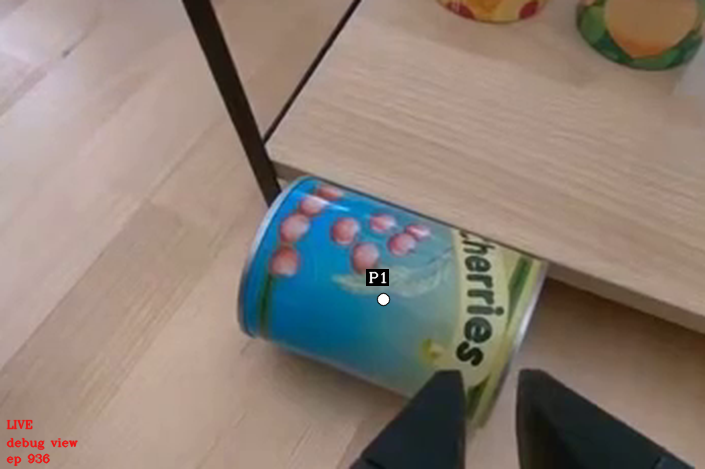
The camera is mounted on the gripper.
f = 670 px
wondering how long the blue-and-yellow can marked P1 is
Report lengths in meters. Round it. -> 0.10
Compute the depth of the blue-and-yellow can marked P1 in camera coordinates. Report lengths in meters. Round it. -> 0.22
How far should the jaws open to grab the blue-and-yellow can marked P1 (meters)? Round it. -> 0.06
